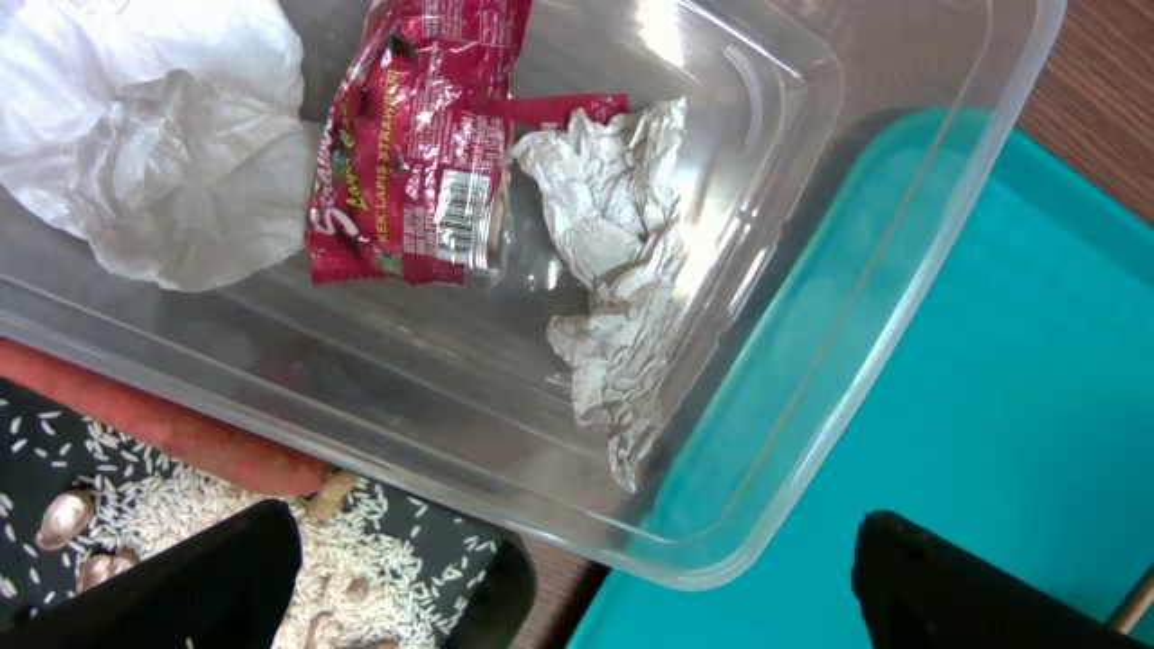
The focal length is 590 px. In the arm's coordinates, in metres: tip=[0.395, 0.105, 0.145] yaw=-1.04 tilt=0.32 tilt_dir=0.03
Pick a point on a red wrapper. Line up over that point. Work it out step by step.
Red wrapper: at (424, 146)
Going straight down, the gripper lands at: (520, 347)
Gap right in the picture ≈ -0.033 m
Gap up in the picture ≈ 0.075 m
Picture right, in the arm's axes = (cos(yaw), sin(yaw)) = (cos(-1.04), sin(-1.04)) = (0.506, -0.862)
Picture up, in the arm's axes = (-sin(yaw), cos(yaw)) = (0.862, 0.506)
Move = gap right × picture right + gap up × picture up = -0.033 × (0.506, -0.862) + 0.075 × (0.862, 0.506) = (0.048, 0.066) m
New position = tip + move = (0.395, 0.105) + (0.048, 0.066) = (0.443, 0.171) m
Length of the move = √(0.048² + 0.066²) = 0.082 m
Lined up to begin with (within 0.02 m)? 0.082 ≥ 0.02, so no
